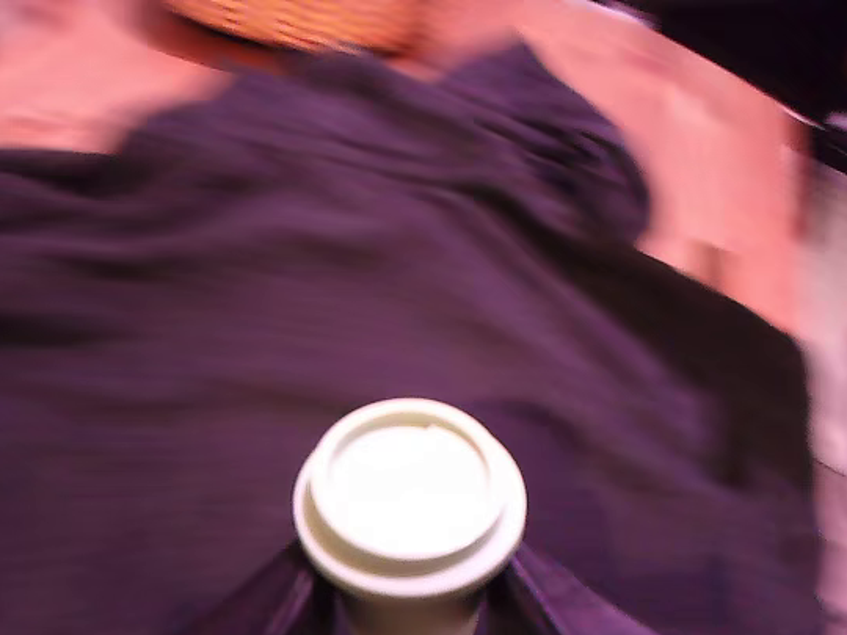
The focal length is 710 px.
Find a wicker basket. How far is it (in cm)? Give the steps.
Location: (305, 24)
Edge pixels: (209, 26), (419, 26)
Size in pixels = 419 − 209 = 210 px
Actual size ≈ 14.4 cm
Distance = focal length × actual size / size in pixels = 710 × 14.4 / 210 = 48.7 cm
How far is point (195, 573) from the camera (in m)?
0.23
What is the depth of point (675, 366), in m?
0.32
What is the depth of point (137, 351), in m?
0.29
